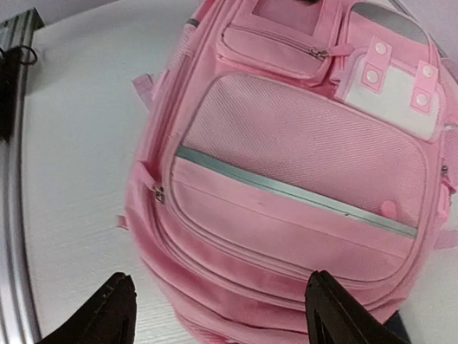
the student bag seen at <299, 179> left-right relation to gripper: Right.
tool tip to the student bag seen at <299, 179> along axis: 5.0 inches.
